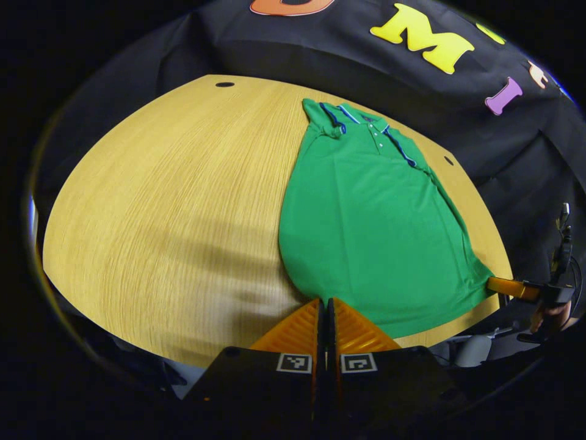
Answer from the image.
<question>What is the depth value of the spot at [269, 87]? A rough figure will do. Spell it out.</question>
<answer>Forty-three centimetres</answer>
<question>How far into the scene is the wooden table at [171, 201], counting from the camera? A rough figure will do. Spell it out.</question>
<answer>Seventeen centimetres</answer>
<question>From where this photo was taken, how far away is the green polo shirt at [366, 214]? A rough figure will do. Spell it out.</question>
<answer>Twenty-two centimetres</answer>
<question>Using depth, how far is the wooden table at [171, 201] from the green polo shirt at [366, 214]? A rough figure will do. Spell it out.</question>
<answer>Twenty-one centimetres</answer>
<question>Tell me the distance between the spot at [396, 284] and the spot at [290, 220]. A rough figure will do. Spell it out.</question>
<answer>Thirteen centimetres</answer>
<question>From the camera, how far is the spot at [290, 220]? A rough figure will do. Spell it out.</question>
<answer>Nineteen centimetres</answer>
